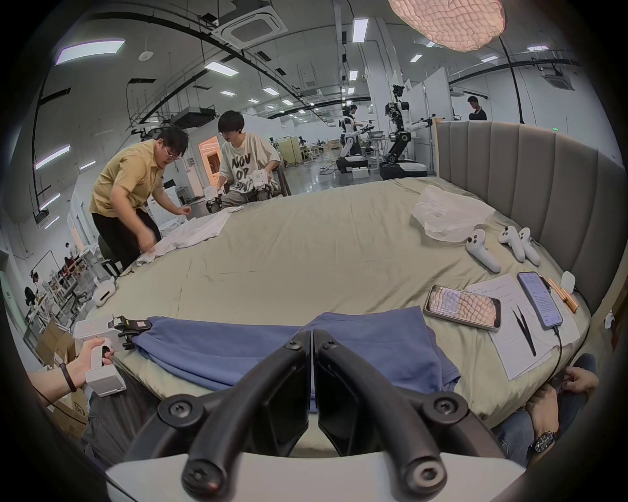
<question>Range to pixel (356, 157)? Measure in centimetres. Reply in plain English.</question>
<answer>Along the camera's viewing axis, pixel (356, 157) is 364.5 cm out.</answer>
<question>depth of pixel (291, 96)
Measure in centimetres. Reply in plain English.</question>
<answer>Judging by eye, pixel (291, 96) is 569.8 cm from the camera.</answer>
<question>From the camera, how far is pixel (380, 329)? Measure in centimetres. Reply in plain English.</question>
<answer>The photo places pixel (380, 329) at a depth of 24.7 cm.</answer>
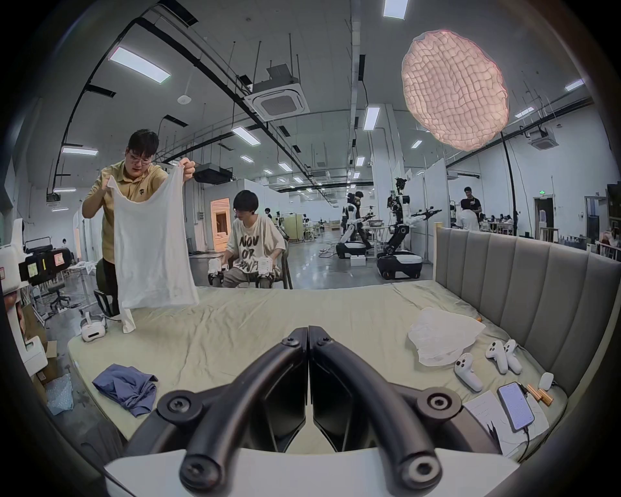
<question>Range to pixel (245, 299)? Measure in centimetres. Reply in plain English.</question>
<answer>Along the camera's viewing axis, pixel (245, 299) is 104.2 cm out.</answer>
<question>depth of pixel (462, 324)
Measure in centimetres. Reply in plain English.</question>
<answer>Judging by eye, pixel (462, 324) is 45.8 cm from the camera.</answer>
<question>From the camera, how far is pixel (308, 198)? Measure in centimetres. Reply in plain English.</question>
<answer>The photo places pixel (308, 198) at a depth of 764.8 cm.</answer>
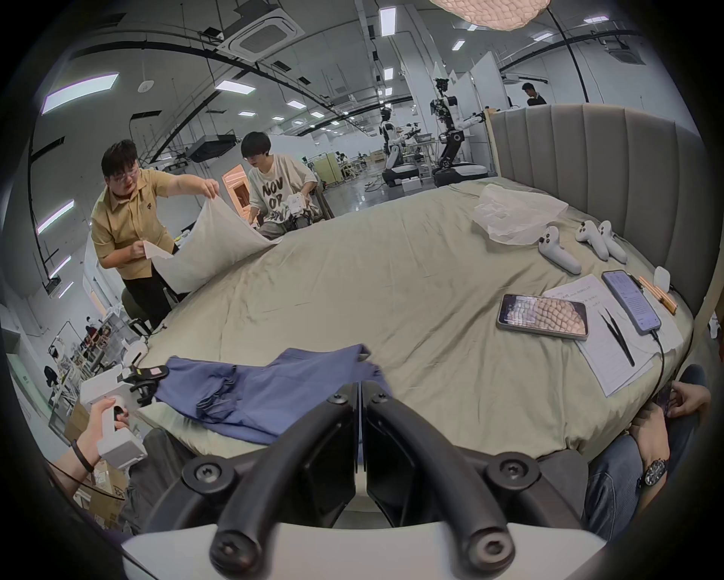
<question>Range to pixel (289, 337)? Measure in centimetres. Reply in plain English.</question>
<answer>Along the camera's viewing axis, pixel (289, 337) is 42.1 cm out.</answer>
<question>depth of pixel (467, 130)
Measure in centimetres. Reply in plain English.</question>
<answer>Judging by eye, pixel (467, 130) is 273.2 cm from the camera.</answer>
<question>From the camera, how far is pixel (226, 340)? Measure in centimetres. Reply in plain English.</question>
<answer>The photo places pixel (226, 340) at a depth of 48.5 cm.</answer>
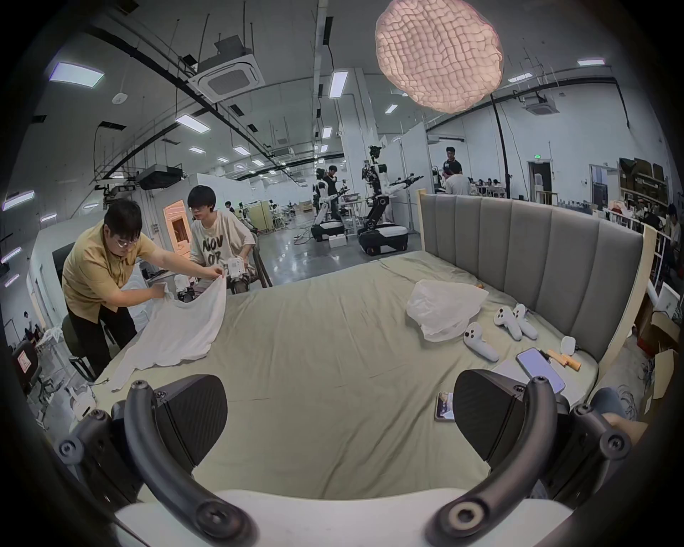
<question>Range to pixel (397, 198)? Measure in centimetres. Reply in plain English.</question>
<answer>Along the camera's viewing axis, pixel (397, 198) is 388.5 cm out.</answer>
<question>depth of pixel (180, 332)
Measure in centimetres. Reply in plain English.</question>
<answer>Judging by eye, pixel (180, 332) is 75.4 cm from the camera.</answer>
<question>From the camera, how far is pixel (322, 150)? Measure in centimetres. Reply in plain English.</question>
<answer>The photo places pixel (322, 150) at a depth of 645.3 cm.</answer>
